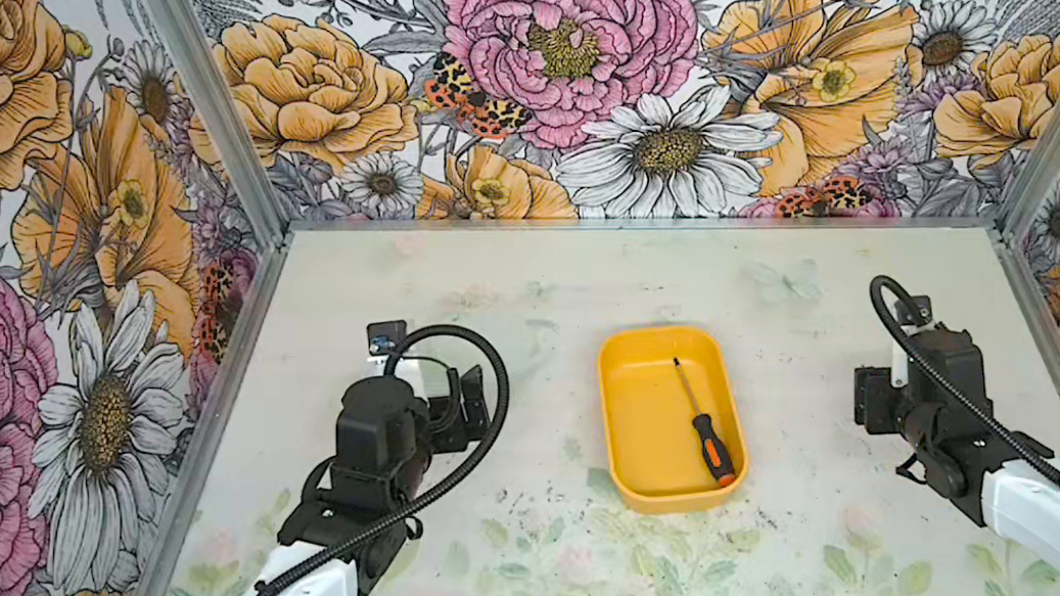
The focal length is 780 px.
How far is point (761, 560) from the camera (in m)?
0.898
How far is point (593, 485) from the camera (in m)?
0.955
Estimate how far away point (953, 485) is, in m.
0.646
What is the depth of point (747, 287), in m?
1.169
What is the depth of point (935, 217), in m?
1.284
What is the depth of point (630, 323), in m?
1.116
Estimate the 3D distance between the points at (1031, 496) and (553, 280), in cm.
73.2
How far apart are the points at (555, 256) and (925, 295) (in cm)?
58.8
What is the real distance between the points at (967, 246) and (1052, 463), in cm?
68.5
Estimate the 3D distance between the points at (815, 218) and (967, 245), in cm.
23.9
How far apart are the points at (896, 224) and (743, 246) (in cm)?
27.1
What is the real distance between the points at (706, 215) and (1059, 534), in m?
0.801
